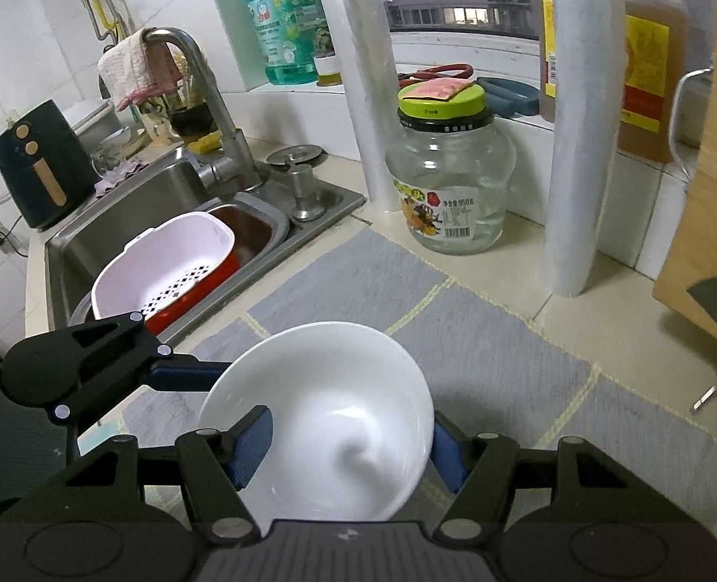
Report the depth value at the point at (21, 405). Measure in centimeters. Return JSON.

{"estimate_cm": 11.1}

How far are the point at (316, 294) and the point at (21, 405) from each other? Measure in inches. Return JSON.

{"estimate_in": 10.4}

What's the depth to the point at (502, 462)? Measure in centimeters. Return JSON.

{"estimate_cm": 7.7}

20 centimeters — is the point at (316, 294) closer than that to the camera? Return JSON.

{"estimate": false}

